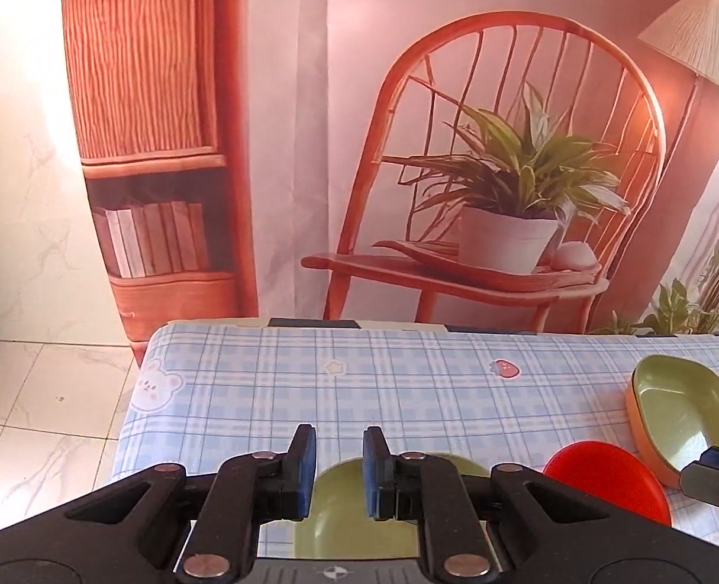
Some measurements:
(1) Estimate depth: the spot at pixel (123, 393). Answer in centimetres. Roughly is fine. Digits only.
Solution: 91
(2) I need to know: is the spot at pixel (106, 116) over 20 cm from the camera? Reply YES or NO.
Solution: YES
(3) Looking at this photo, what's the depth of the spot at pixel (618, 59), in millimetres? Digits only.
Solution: 395
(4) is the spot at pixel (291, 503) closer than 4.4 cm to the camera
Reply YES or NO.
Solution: NO
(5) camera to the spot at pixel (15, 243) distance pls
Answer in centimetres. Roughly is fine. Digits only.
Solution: 81
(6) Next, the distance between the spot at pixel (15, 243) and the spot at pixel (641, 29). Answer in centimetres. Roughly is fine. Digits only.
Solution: 123
